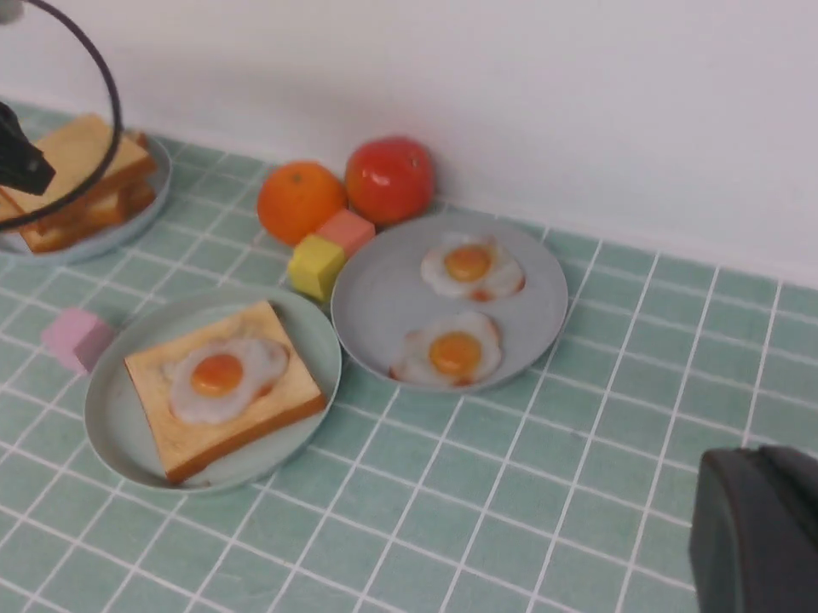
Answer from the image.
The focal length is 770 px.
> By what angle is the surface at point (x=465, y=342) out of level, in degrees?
8 degrees.
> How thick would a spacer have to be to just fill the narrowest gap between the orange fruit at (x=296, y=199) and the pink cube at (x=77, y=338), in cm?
14.8 centimetres.
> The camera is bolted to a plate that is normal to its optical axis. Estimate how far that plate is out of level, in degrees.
43 degrees.
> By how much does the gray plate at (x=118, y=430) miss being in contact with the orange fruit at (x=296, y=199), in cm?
4.7 centimetres.
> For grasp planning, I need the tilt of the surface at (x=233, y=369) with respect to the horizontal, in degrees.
7 degrees.
